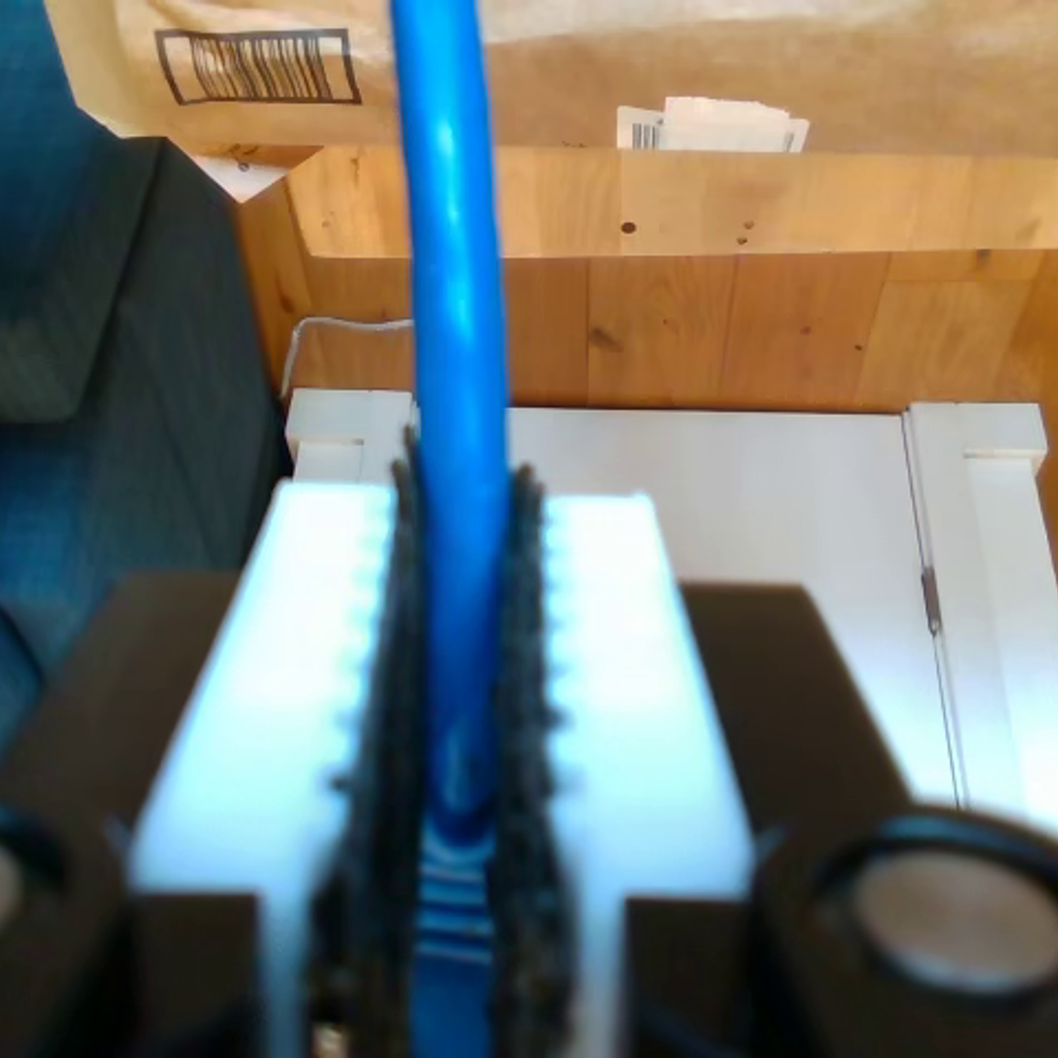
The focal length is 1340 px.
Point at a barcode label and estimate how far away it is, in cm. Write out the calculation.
Position in the image: (274, 65)
Opposite edges: (162, 67), (351, 67)
Span in pixels = 351 - 162 = 189 px
Real span: about 7.7 cm
Depth = focal length * real span / span in pixels = 1340 * 7.7 / 189 = 54.6 cm
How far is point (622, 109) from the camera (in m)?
0.550
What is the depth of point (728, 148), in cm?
56.5
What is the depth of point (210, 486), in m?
1.627
